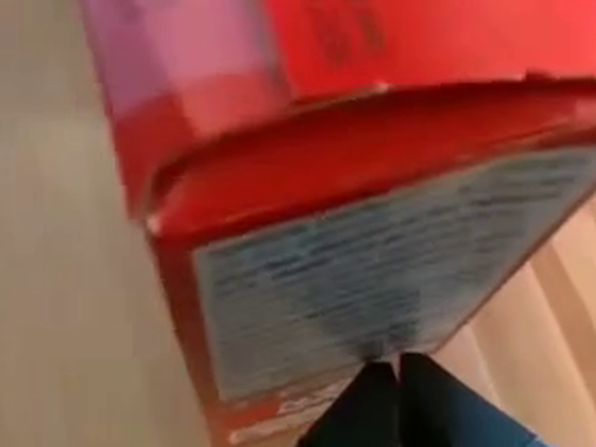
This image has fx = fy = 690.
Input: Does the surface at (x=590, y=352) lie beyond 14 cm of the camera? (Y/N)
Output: Y
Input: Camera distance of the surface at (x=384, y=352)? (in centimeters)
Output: 11.0 cm
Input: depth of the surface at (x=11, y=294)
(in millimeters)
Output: 168 mm
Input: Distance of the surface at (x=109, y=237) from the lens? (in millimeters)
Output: 176 mm
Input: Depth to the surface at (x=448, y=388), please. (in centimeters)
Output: 8.7 cm
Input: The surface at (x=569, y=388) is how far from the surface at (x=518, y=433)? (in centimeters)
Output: 27.0 cm
